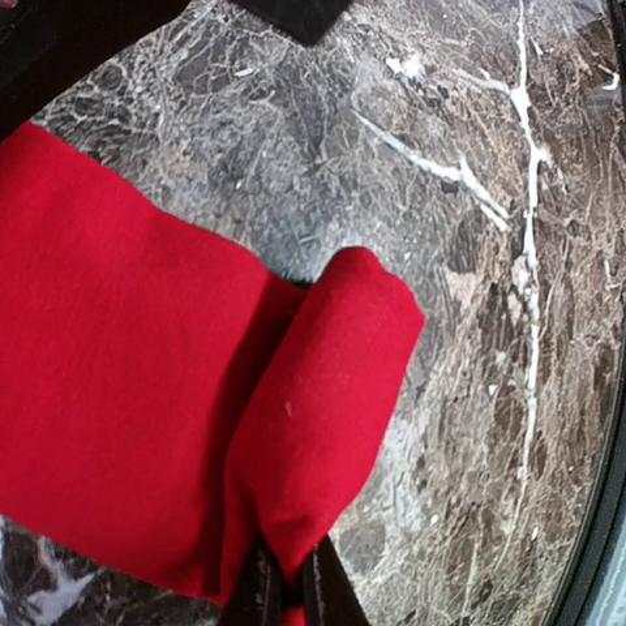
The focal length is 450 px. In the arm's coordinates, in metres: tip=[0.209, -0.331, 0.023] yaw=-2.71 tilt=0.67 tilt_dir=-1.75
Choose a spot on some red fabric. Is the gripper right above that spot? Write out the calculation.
Red fabric: at (99, 374)
Where the gripper would land: (267, 529)
Error right in the image ≈ -0.038 m
Error up in the image ≈ 0.040 m
Image right, in the arm's axes = (cos(yaw), sin(yaw)) = (cos(-2.71), sin(-2.71)) = (-0.908, -0.418)
Image up, in the arm's axes = (-sin(yaw), cos(yaw)) = (0.418, -0.908)
Move = error right × image right + error up × image up = -0.038 × (-0.908, -0.418) + 0.040 × (0.418, -0.908) = (0.051, -0.020) m
Goal = tip + move = (0.209, -0.331) + (0.051, -0.020) = (0.260, -0.351) m
Length of the move = √(0.051² + (-0.020)²) = 0.055 m
Lined up (within 0.02 m)? 0.055 ≥ 0.02, so no
